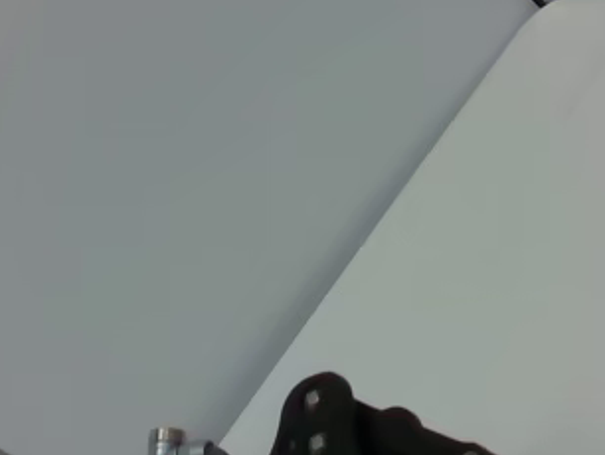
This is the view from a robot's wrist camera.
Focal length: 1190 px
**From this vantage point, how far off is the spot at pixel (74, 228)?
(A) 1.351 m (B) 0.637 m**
B

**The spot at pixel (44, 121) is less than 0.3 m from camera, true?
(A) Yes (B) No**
B

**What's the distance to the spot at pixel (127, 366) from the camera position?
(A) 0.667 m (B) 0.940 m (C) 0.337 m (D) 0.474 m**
A

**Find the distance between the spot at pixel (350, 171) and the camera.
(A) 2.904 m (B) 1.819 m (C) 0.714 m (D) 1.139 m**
C

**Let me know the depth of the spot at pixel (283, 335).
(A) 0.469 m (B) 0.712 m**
B

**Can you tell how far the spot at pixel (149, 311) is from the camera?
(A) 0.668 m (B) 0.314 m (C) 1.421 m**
A

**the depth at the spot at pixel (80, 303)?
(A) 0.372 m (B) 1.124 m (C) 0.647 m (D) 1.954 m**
C

